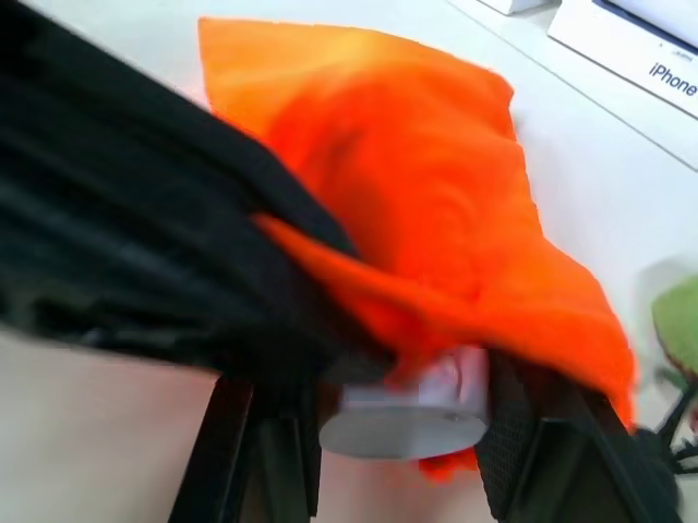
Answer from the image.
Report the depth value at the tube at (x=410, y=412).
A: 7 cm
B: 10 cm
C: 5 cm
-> A
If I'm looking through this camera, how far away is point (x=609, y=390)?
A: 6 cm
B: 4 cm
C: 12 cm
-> A
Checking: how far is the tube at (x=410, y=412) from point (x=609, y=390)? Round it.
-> 3 cm.
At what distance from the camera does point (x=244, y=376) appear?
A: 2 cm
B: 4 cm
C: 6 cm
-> C
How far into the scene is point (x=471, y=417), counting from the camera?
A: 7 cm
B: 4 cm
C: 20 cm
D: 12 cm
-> A
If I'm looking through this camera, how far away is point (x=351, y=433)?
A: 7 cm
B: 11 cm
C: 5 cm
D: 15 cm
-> A
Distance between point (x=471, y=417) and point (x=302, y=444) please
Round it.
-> 3 cm.
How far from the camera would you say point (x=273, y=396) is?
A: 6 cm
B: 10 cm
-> A
